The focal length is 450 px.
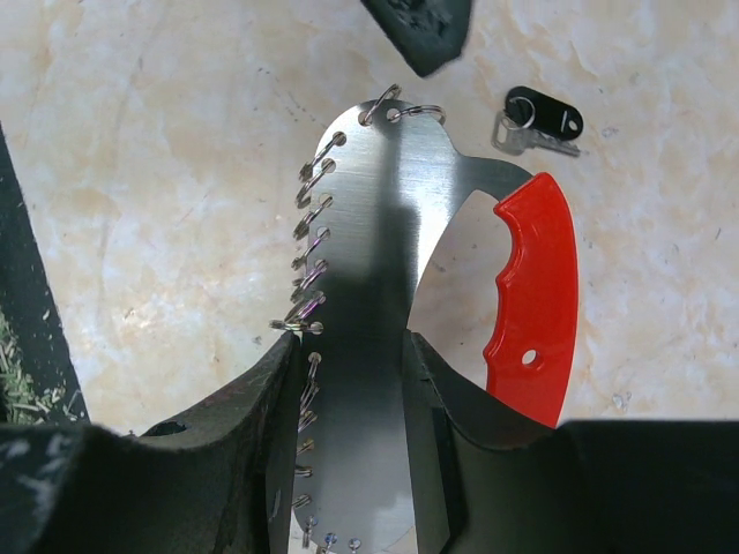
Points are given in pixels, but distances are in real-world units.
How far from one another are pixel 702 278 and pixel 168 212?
11.89 inches

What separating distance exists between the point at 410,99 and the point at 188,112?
0.12m

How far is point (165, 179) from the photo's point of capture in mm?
224

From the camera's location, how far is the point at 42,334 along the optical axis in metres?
0.23

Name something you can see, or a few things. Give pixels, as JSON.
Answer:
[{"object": "keyring", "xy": [321, 328]}]

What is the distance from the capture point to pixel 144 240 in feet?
0.72

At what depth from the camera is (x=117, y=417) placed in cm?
21.5

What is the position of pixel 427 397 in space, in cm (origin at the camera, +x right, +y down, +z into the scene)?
(1.2, 2.4, 9.5)

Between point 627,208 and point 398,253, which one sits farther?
point 627,208

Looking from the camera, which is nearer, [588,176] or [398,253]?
[398,253]

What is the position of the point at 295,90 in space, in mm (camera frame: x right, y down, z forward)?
(-39, -100, 236)

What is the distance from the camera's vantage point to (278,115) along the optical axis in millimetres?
234

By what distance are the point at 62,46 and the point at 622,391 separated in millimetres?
346

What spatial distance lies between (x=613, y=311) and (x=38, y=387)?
1.012ft

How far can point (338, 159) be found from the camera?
5.30 inches

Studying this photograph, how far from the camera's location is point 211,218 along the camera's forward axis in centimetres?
22.6

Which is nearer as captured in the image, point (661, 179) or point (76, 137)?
point (76, 137)

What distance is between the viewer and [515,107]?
0.25 m
